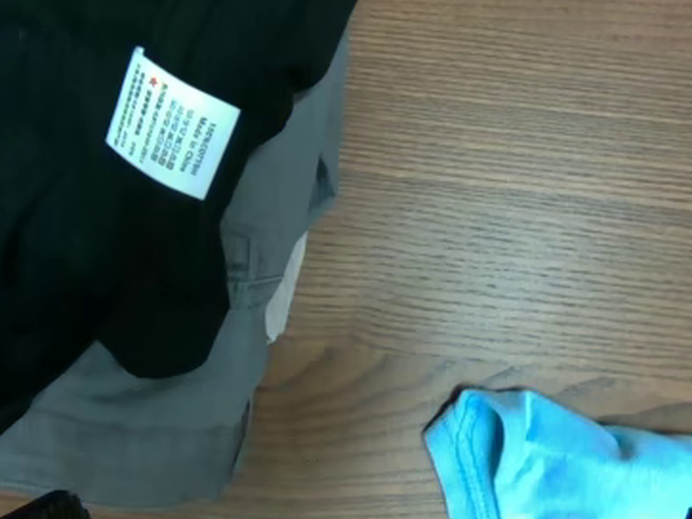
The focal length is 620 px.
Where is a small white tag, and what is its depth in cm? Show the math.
Pixel: (170, 126)
Opposite edges: (120, 97), (221, 158)
Span in the image = √((221 − 120)² + (158 − 97)²) = 118 px
Real span ≈ 3.0 cm
Distance from the camera = focal length × real span ÷ span in the image = 620 × 3.0 ÷ 118 = 15.8 cm
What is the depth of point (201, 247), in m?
0.178
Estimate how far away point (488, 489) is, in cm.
31.5
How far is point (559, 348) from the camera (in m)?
0.322
